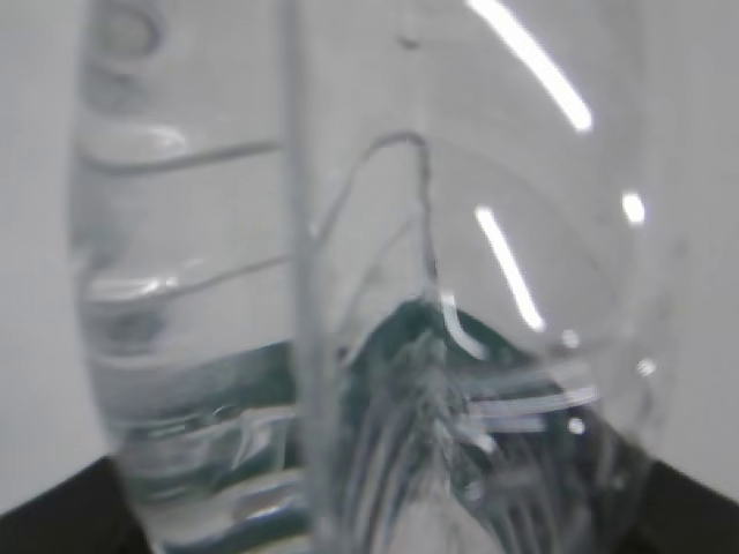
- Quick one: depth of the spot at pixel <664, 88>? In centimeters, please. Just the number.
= 35.4
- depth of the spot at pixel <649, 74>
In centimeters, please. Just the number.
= 35.8
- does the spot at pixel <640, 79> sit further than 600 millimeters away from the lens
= no
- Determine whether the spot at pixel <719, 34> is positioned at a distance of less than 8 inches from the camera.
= no
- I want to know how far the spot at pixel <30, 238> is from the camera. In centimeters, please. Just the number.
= 28.7
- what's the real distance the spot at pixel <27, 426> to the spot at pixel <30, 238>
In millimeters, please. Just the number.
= 93
